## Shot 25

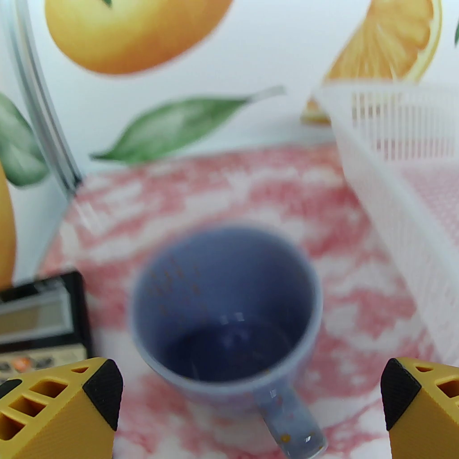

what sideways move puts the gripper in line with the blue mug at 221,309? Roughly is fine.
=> left: 0.01 m
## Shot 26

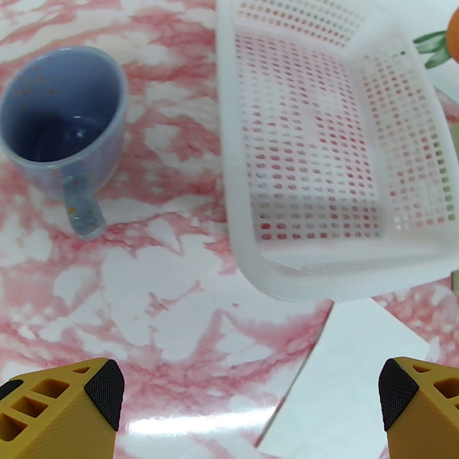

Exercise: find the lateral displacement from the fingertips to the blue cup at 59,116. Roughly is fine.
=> left: 0.15 m
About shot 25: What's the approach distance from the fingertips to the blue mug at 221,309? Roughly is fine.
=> approximately 0.10 m
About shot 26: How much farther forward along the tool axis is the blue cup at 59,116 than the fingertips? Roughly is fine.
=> approximately 0.17 m
